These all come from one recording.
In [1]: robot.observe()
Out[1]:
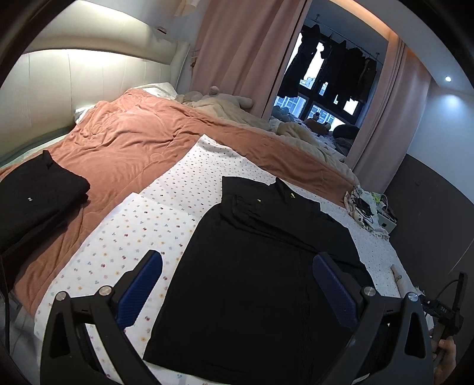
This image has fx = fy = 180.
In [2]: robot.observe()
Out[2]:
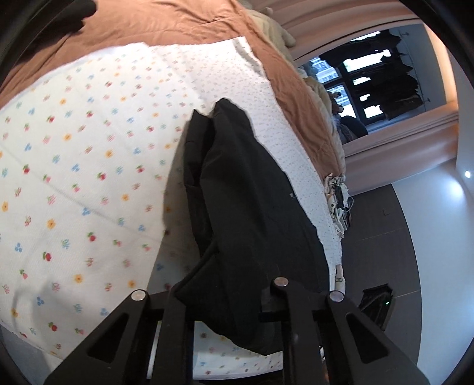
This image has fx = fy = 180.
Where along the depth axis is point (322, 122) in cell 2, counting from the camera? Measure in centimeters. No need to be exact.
82
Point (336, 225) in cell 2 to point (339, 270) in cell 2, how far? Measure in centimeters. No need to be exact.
28
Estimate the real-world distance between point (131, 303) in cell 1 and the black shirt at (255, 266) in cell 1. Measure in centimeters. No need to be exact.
34
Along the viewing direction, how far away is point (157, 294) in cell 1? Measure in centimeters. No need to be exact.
26
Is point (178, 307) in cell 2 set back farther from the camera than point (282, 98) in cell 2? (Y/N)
N
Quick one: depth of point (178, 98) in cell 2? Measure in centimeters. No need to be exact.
25
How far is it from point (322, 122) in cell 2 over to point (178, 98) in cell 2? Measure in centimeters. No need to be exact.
83
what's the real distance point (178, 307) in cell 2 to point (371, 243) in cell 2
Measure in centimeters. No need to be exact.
209
